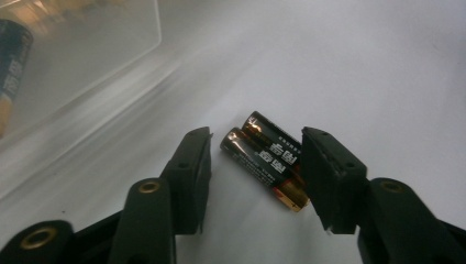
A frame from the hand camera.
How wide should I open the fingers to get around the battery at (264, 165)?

1.4cm.

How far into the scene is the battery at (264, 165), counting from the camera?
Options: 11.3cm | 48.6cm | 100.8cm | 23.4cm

11.3cm

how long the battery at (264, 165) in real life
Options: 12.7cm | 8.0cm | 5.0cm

5.0cm

